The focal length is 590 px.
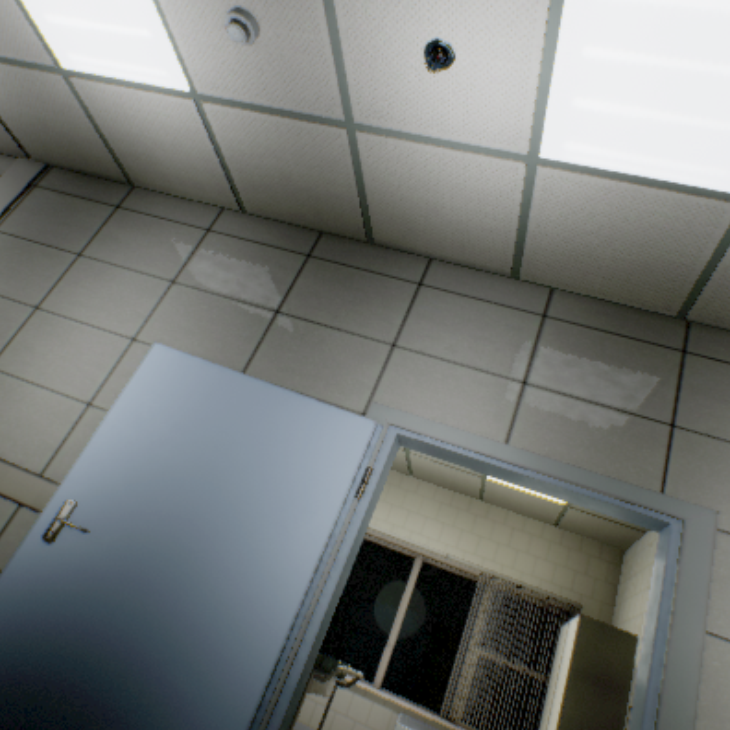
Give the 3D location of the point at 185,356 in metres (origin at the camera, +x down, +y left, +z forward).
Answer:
(-0.06, 1.06, 3.53)

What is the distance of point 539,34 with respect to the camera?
7.61 ft

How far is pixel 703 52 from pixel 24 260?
4384mm

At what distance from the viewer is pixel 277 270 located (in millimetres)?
4028

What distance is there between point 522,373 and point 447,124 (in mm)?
1460

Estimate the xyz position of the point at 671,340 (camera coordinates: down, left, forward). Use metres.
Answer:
(-0.15, -1.82, 3.41)

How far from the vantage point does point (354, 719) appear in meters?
7.10

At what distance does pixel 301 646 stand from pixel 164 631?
0.64 metres

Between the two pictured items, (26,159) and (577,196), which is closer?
(577,196)

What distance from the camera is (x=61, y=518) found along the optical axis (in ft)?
10.0

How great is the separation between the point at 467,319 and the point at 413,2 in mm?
1810

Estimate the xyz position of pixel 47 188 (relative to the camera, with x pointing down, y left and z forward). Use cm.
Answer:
(-141, 251, 471)

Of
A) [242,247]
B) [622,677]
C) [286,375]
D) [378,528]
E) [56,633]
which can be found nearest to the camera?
[56,633]

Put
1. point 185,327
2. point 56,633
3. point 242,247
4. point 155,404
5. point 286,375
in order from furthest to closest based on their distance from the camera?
point 242,247 > point 185,327 > point 286,375 > point 155,404 > point 56,633

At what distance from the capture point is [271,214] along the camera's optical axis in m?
4.18

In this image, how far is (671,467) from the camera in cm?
306

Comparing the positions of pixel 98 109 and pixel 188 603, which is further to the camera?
pixel 98 109

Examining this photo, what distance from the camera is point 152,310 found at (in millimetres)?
3994

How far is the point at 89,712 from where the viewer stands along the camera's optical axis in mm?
2739

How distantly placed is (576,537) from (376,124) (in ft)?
21.0

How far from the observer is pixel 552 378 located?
339 centimetres

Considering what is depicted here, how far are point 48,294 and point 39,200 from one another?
999mm

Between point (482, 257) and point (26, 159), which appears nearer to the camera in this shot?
point (482, 257)
